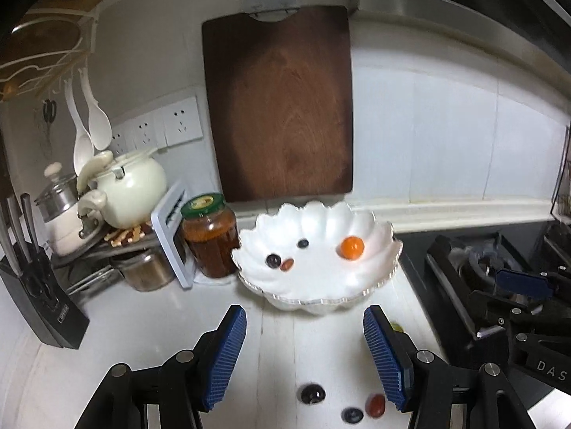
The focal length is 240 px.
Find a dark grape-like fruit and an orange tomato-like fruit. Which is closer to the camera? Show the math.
Dark grape-like fruit: at (312, 394), depth ≈ 24.5 cm
Orange tomato-like fruit: at (352, 248), depth ≈ 43.8 cm
Compare the depths: 24.5 < 43.8
Closer: dark grape-like fruit
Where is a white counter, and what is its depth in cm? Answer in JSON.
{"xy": [110, 354], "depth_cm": 29.7}
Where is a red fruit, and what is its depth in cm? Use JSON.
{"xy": [375, 406], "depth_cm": 22.8}
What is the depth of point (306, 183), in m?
0.475
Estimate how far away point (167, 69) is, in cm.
32.8
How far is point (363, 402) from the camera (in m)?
0.246
